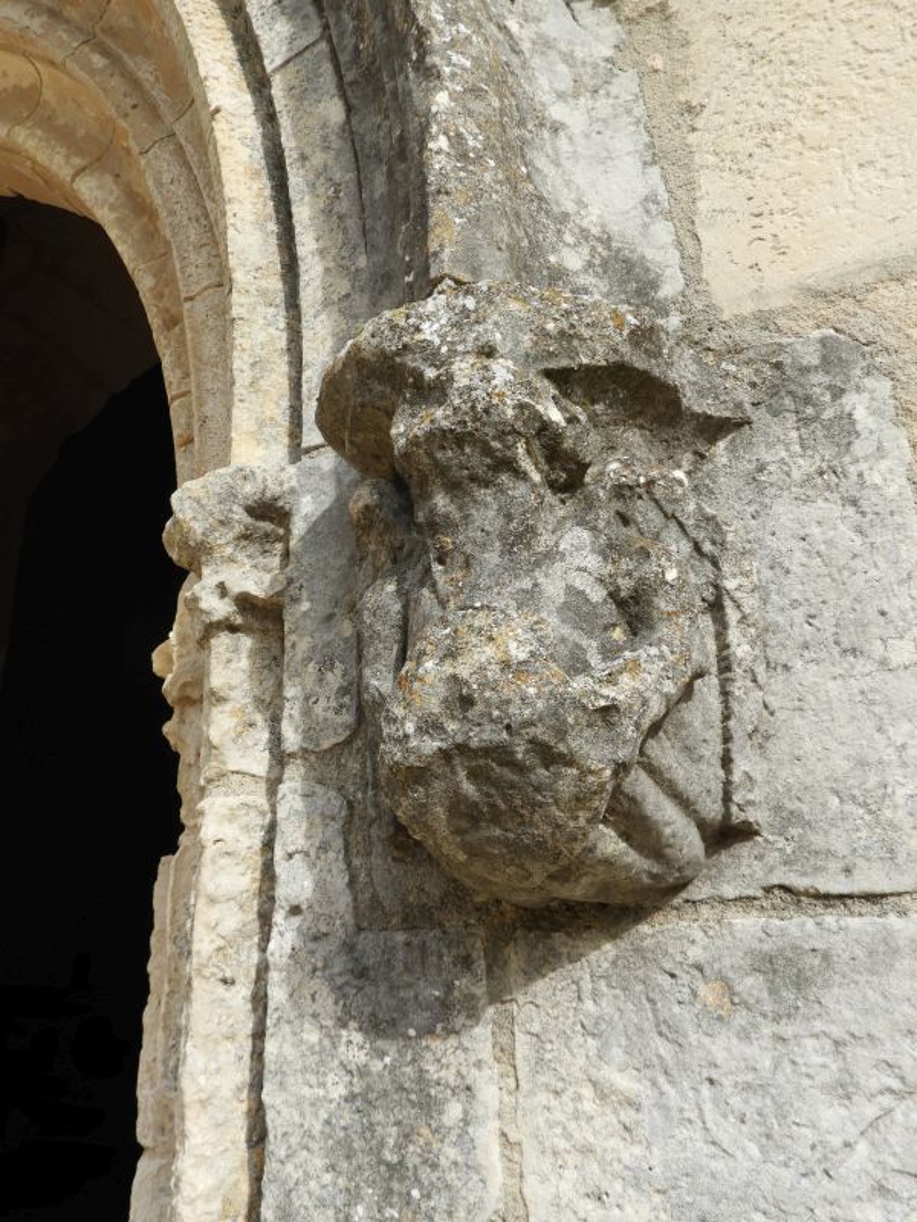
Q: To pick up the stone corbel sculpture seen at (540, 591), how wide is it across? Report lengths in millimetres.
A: About 207 mm
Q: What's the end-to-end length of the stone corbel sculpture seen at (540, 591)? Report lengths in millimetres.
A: About 360 mm
